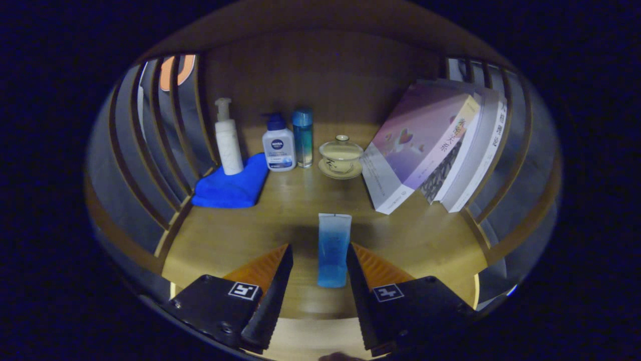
1. Which of these two is further from the camera: the point at (377, 278), the bench @ (280, 210)?
the bench @ (280, 210)
2. does the point at (332, 207) sit further than 37 centimeters away from the lens
True or false?
false
3. Distance of the bench @ (280, 210) relative to the point at (335, 169) (cm)?
approx. 12.6 centimeters
4. Estimate the depth separation of the point at (207, 173) relative to the point at (235, 85). Give it in cm.
approx. 6.1 centimeters
5. Is the point at (335, 169) or is the point at (229, 258) the farther one from the camera?
the point at (335, 169)
6. Tell me if the point at (304, 176) is nearer to the camera than 20 centimeters. True or false?
false
7. What distance is there between the point at (377, 278) and the point at (235, 85) (cm)?
approx. 38.6 centimeters
